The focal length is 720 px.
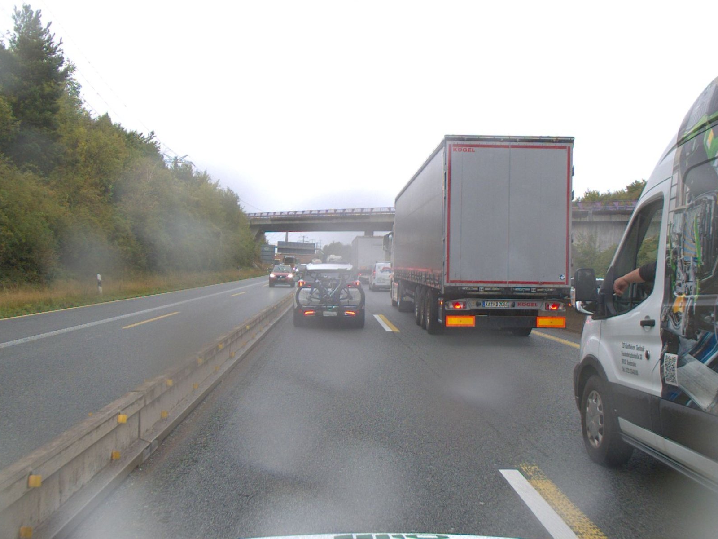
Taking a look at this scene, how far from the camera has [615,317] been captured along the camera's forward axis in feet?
18.6

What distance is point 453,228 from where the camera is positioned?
552 inches

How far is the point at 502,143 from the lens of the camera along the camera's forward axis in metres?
14.0

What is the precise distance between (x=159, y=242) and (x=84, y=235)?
15.6m

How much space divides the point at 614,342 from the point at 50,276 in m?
30.1

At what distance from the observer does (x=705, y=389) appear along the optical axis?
4204 millimetres

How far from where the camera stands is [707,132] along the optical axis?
438cm

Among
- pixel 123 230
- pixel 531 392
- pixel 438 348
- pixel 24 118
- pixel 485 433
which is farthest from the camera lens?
pixel 123 230

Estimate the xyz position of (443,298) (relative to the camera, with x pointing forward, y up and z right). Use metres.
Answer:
(14.09, -0.52, 1.63)

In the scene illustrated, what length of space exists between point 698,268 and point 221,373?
592 centimetres

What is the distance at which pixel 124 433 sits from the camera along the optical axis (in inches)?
203

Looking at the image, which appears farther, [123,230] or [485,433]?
[123,230]

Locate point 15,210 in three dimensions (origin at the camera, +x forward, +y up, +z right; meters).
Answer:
(26.67, 2.06, -12.69)

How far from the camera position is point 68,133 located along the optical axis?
144 feet

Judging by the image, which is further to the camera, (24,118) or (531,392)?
(24,118)

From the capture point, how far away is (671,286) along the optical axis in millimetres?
4716

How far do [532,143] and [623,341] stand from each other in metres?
9.18

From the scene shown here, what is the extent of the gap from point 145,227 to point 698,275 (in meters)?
46.3

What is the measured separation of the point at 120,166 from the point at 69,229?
68.2 ft

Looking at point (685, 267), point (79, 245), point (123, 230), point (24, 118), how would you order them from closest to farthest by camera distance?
point (685, 267) → point (79, 245) → point (24, 118) → point (123, 230)

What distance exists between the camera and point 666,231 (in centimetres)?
495

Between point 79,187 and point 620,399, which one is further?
point 79,187

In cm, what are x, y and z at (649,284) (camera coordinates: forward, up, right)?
(507, -10, 202)
